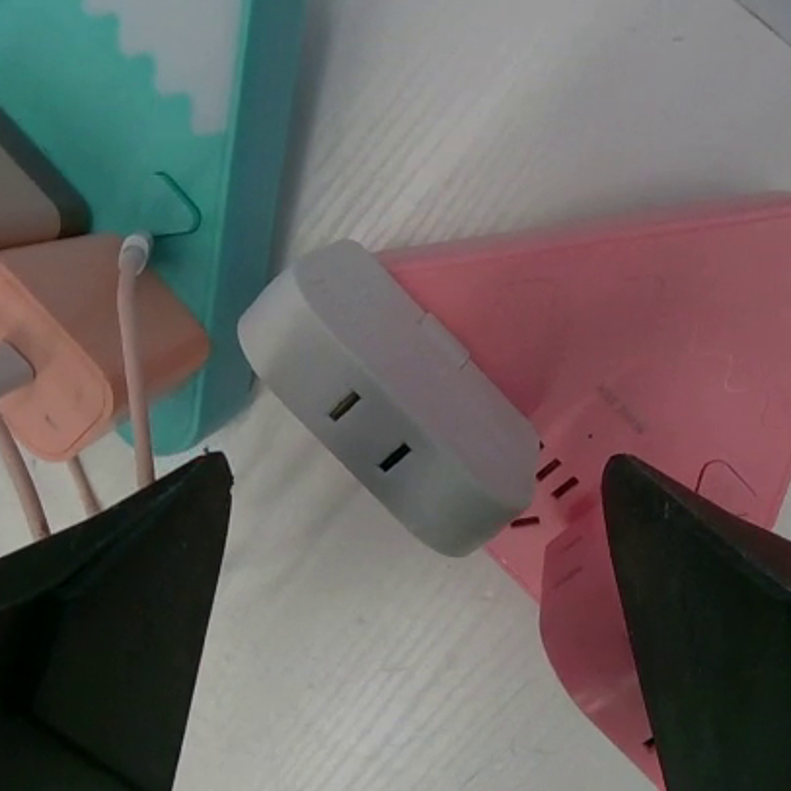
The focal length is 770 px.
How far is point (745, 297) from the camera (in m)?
0.167
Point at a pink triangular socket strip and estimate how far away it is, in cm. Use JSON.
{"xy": [680, 332], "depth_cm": 17.1}
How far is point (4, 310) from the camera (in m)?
0.149
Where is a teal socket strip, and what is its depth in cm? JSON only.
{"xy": [203, 80], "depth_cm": 16.8}
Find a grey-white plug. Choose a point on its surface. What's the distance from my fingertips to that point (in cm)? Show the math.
Where the fingertips would meet: pixel (415, 474), depth ~ 14.9 cm
Grey-white plug: pixel (388, 400), depth ~ 13.2 cm
Forward = object depth - fingertip depth = 13.2 - 14.9 = -1.7 cm
Right of the fingertips ~ -0.4 cm
Down from the fingertips ~ -1.5 cm
Distance = sqrt(forward**2 + right**2 + down**2) = sqrt((-1.7)**2 + (-0.4)**2 + (-1.5)**2) = 2.3 cm
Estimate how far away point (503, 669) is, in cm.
23.5
